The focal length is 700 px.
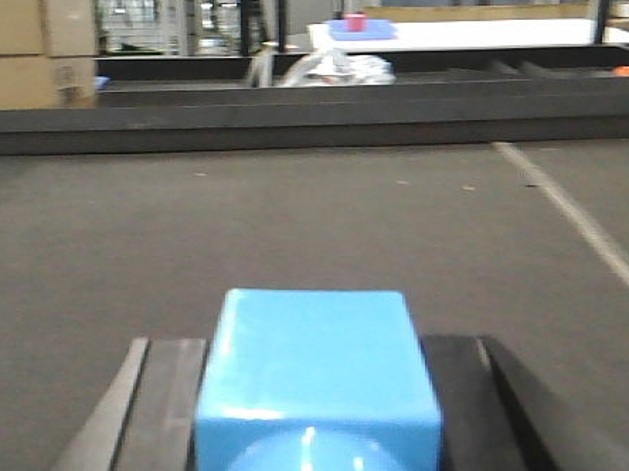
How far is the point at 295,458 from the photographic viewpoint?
3.30 inches

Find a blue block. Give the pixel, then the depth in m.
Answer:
(318, 323), 0.108 m

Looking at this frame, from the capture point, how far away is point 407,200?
0.94 metres

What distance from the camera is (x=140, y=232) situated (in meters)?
0.87

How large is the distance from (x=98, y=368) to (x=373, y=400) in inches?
22.50

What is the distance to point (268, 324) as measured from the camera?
0.11 metres

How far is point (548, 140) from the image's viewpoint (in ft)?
3.72

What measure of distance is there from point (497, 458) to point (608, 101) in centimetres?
114.0

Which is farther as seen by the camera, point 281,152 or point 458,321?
point 281,152

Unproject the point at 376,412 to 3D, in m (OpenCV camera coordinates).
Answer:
(0.008, 0.022, 0.089)

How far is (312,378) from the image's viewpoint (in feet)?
0.31

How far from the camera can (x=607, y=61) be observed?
1906 mm

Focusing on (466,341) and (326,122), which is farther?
(326,122)

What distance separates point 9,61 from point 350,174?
560 mm

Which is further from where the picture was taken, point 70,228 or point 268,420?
point 70,228

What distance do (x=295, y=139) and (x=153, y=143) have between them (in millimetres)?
227

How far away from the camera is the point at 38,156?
1.12 meters

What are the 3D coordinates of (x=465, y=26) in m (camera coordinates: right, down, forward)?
(0.518, -0.722, 2.396)
